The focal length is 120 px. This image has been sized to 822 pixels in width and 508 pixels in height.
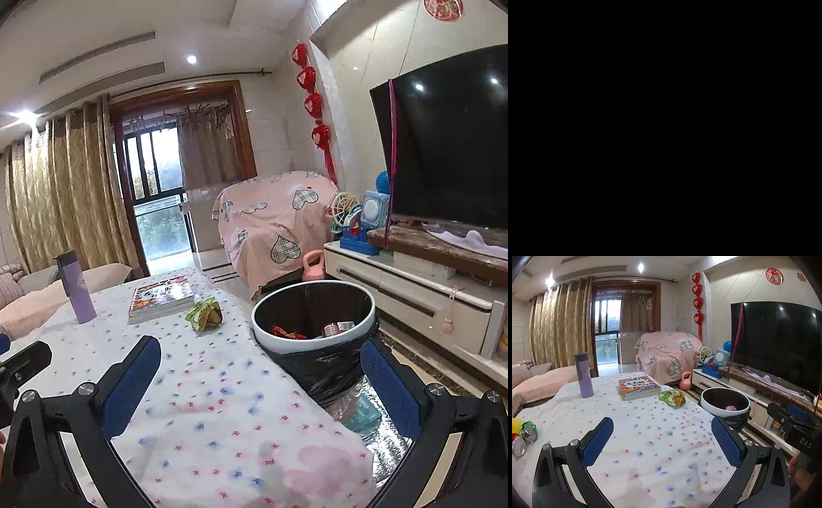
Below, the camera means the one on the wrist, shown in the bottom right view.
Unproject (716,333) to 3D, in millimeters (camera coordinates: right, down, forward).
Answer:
(815, -740, 1514)

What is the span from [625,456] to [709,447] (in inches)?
7.55

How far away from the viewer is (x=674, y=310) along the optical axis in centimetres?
229.2

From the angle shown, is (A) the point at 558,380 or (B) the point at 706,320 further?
(B) the point at 706,320

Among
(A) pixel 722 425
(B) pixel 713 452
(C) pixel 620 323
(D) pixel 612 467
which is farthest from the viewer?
(C) pixel 620 323

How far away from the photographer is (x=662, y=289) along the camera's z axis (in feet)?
6.715

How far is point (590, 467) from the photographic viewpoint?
16.7 centimetres

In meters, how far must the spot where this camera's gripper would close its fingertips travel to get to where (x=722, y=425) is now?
0.068

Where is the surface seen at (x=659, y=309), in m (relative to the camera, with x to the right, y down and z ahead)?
(-0.025, -1.567, 2.176)

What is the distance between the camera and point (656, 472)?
0.591 ft

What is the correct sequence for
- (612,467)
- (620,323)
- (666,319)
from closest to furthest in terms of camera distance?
(612,467)
(666,319)
(620,323)

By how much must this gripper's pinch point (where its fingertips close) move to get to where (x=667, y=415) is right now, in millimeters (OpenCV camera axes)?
(20, 66, 237)

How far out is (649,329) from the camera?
347.6 cm

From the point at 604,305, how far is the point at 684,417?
13.271 ft

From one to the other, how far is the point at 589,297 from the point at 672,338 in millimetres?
1826

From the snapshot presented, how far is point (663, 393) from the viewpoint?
49.0 cm

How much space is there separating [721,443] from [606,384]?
625 millimetres

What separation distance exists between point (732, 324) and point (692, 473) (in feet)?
4.540

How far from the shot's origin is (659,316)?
222.6 centimetres

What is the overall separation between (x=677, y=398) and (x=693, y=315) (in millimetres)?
1846

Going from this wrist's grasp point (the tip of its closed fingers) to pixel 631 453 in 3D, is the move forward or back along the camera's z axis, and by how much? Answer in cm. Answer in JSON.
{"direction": "forward", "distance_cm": 9.2}

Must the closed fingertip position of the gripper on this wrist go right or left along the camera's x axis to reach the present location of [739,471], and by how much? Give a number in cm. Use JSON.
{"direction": "right", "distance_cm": 4.1}

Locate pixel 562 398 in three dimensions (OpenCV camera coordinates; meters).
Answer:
(-0.467, 0.073, 0.418)

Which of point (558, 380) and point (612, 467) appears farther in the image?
point (558, 380)

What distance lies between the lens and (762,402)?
69.2 cm

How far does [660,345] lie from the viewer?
1847mm

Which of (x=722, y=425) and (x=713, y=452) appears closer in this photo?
(x=722, y=425)
